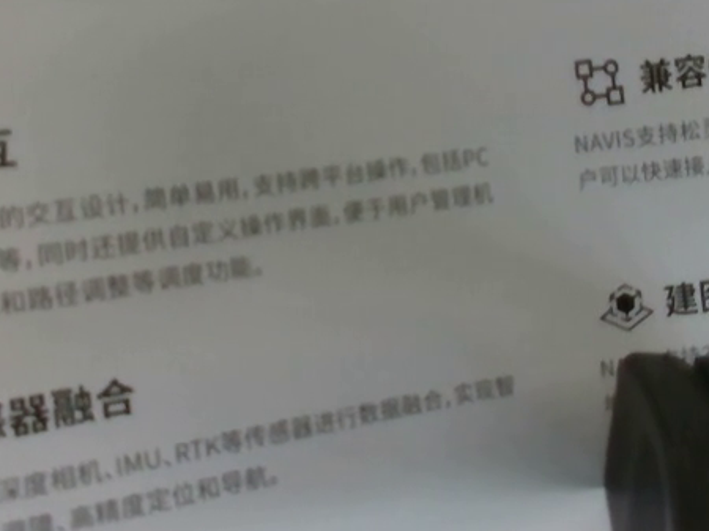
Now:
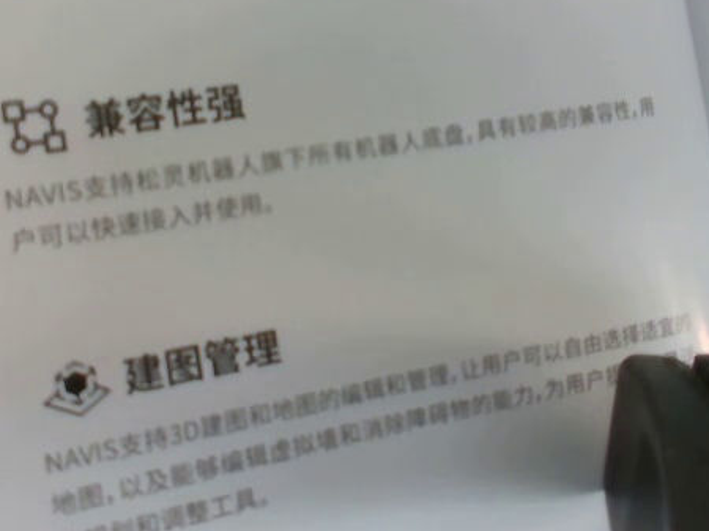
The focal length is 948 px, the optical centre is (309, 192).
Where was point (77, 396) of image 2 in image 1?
[626, 314]
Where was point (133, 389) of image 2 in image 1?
[671, 312]
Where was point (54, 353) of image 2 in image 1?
[610, 276]
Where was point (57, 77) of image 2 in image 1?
[618, 41]
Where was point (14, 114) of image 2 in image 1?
[585, 71]
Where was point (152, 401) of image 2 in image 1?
[687, 323]
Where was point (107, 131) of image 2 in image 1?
[658, 87]
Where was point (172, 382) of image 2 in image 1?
[705, 308]
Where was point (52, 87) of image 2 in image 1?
[614, 49]
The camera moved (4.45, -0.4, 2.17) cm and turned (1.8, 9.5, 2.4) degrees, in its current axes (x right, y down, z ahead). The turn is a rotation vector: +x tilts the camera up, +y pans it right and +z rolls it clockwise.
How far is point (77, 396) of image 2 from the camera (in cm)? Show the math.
In image 1: (626, 314)
Lens distortion: small
With the camera's turn undone = (626, 314) rotated by (-1.8, -9.5, -2.4) degrees = (465, 329)
Parallax in x = 465 - 77 = 388 px
Pixels from centre = 465 - 309 = 156 px
Depth = (focal length * move right - pixels from centre * move ahead) / parallax = (948 * 4.45 - 156 * 2.17) / 388 = (4218.6 - 338.52) / 388 = 3880.08 / 388 = 10.0 cm
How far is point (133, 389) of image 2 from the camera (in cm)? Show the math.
In image 1: (671, 312)
Lens distortion: small
With the camera's turn undone = (671, 312) rotated by (-1.8, -9.5, -2.4) degrees = (506, 325)
Parallax in x = 506 - 133 = 373 px
Pixels from centre = 506 - 309 = 197 px
Depth = (focal length * move right - pixels from centre * move ahead) / parallax = (948 * 4.45 - 197 * 2.17) / 373 = (4218.6 - 427.49) / 373 = 3791.11 / 373 = 10.2 cm
